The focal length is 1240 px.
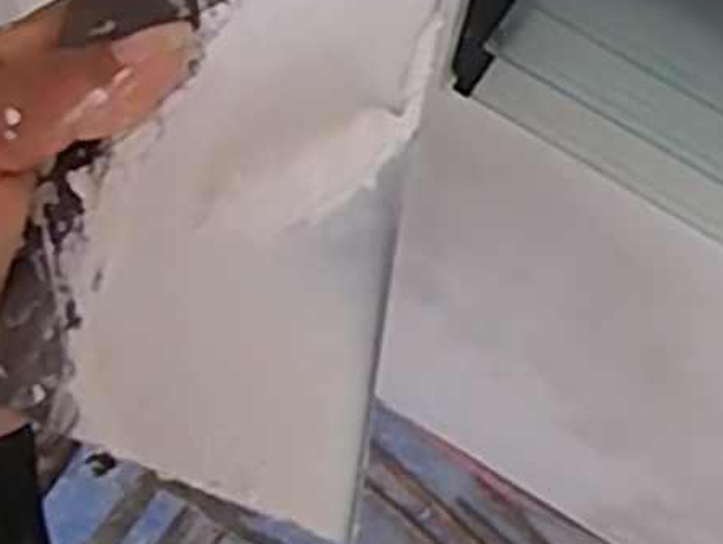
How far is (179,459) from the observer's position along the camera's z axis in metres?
0.27

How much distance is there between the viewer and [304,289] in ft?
0.90

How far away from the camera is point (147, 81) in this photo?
28.9 cm

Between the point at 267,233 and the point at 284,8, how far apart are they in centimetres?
5.7

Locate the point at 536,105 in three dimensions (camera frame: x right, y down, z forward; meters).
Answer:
(0.142, -0.135, 1.007)

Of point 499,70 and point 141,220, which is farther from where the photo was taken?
point 499,70

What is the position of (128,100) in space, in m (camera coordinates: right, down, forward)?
(-0.054, -0.040, 0.288)

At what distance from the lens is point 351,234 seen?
0.27m

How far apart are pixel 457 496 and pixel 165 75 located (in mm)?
2541

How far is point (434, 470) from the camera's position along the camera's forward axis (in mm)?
2744

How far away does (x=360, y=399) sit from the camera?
26.5 cm

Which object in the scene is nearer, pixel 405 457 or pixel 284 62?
pixel 284 62

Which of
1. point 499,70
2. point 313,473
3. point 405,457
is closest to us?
point 313,473

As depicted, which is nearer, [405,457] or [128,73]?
[128,73]

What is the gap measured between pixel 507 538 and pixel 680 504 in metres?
0.62

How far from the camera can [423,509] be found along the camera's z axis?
2.77 meters

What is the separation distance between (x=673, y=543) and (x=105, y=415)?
227.5 centimetres

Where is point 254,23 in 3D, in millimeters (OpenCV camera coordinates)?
(-26, -60, 297)

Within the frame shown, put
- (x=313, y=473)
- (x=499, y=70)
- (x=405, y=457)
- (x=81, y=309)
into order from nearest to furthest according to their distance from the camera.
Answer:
(x=313, y=473) < (x=81, y=309) < (x=499, y=70) < (x=405, y=457)

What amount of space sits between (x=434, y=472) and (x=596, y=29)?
76.05 inches

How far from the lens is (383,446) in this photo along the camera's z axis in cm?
276.8

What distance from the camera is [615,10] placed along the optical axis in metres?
0.90

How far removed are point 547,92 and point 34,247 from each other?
74.2cm
